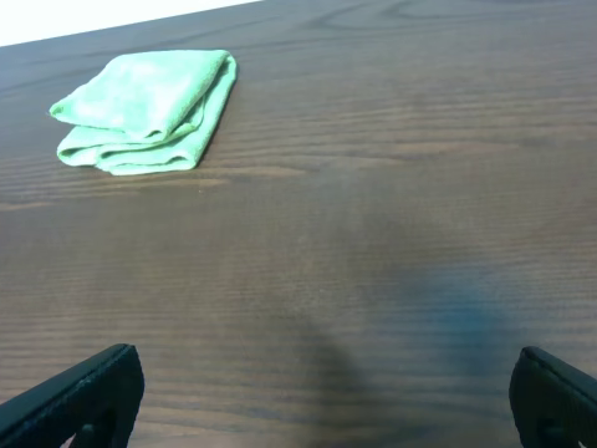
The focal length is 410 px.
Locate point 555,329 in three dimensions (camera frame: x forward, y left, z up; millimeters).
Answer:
(199, -133, -54)

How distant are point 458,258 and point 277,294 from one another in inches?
4.37

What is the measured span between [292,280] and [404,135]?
5.94 inches

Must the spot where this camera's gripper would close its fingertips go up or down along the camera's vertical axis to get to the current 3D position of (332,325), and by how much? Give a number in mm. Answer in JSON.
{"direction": "down", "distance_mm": 23}

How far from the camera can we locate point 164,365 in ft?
0.77

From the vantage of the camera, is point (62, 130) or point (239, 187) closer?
point (239, 187)

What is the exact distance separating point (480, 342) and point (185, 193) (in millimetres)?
235

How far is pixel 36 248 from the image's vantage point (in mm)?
320

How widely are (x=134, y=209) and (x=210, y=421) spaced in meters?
0.18

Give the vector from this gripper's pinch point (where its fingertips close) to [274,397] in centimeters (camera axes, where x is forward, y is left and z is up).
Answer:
(11.4, 1.7, -5.6)

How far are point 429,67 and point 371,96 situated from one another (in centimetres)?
6.6

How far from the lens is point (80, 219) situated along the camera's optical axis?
33.0 centimetres

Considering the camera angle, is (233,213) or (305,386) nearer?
(305,386)

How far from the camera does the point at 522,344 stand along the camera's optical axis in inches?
7.80

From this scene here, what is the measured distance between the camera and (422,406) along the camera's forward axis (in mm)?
191

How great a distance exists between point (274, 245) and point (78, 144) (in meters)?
0.21

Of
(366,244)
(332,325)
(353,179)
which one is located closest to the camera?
(332,325)

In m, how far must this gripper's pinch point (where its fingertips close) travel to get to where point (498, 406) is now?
0.14

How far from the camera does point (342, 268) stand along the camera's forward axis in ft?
0.82

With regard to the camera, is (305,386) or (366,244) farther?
(366,244)

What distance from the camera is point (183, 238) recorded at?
29.4 centimetres

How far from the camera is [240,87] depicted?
1.343 ft

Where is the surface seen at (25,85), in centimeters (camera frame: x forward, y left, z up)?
(51.3, 33.5, 17.1)

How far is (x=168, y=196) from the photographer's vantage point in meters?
0.33

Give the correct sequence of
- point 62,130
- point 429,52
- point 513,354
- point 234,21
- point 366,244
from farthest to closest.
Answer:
point 234,21 > point 62,130 > point 429,52 > point 366,244 > point 513,354

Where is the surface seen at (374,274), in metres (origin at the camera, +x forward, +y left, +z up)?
(0.242, -0.046, -0.030)

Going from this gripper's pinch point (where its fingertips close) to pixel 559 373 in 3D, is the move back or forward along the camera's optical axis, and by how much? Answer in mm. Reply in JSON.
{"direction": "back", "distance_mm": 20}
